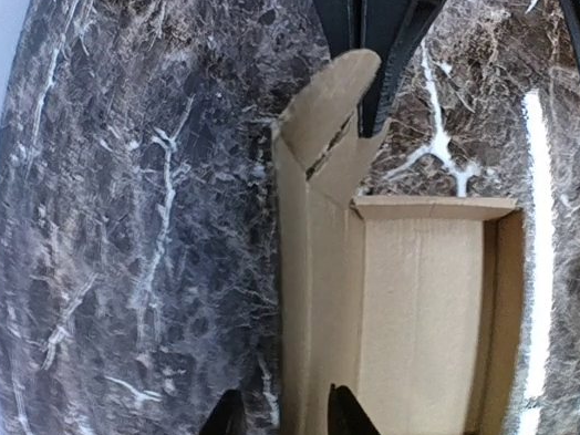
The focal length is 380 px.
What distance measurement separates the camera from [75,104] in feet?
1.232

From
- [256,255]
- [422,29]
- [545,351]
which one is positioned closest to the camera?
[422,29]

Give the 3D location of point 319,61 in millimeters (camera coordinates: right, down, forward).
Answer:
(23, -118, 272)

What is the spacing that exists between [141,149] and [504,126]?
0.988 ft

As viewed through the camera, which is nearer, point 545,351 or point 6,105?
point 545,351

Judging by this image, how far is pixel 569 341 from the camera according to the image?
195 mm

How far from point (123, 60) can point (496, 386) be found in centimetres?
43.9

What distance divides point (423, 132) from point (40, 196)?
0.418m

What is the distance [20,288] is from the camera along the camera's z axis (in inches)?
15.59

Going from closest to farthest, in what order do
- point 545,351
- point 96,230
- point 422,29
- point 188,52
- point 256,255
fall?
point 422,29 < point 545,351 < point 256,255 < point 188,52 < point 96,230

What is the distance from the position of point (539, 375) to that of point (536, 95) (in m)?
0.188

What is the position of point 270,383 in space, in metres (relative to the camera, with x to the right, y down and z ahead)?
(-0.014, 0.125, 0.269)

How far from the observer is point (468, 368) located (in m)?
0.214

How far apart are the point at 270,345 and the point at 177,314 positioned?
86mm

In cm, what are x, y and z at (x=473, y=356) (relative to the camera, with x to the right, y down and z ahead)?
(11.8, 9.0, 21.4)

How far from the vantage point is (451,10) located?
236 millimetres

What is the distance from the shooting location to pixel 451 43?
0.774ft

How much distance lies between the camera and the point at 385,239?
0.233 m

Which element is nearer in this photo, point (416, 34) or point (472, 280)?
point (416, 34)

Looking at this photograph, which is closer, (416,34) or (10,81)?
(416,34)

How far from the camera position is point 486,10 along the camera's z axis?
0.226 metres

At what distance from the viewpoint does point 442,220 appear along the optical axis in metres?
0.223

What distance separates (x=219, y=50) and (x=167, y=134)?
0.088 meters
